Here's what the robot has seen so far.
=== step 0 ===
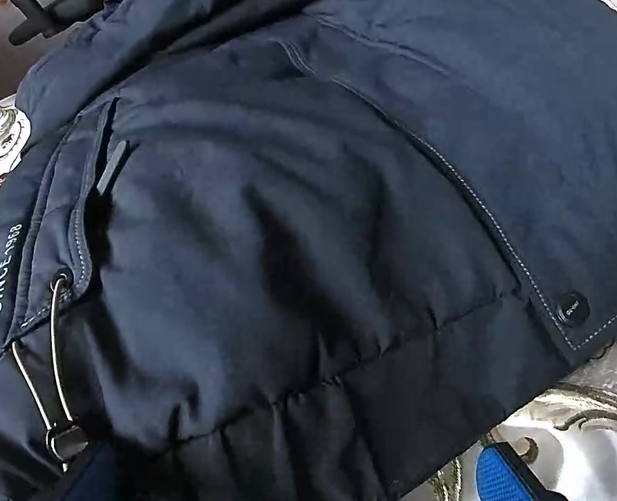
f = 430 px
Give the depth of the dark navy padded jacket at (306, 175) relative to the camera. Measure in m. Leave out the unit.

0.138

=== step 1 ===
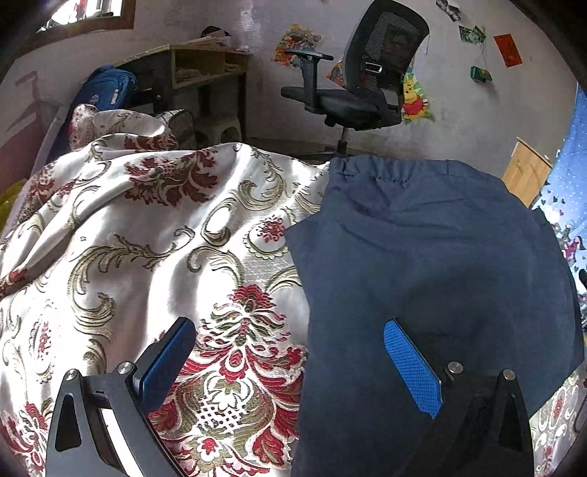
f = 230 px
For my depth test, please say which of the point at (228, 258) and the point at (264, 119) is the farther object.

point at (264, 119)

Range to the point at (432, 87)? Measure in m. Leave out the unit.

1.115

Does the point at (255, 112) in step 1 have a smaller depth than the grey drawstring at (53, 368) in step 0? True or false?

False.

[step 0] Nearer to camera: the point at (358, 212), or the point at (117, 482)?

point at (117, 482)

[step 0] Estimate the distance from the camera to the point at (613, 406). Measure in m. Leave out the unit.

0.123

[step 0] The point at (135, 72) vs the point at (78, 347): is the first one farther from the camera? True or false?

True.

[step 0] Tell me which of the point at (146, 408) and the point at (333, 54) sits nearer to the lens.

point at (146, 408)

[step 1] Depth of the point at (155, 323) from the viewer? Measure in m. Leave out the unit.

0.170

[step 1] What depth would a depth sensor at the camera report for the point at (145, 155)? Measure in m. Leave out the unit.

0.260

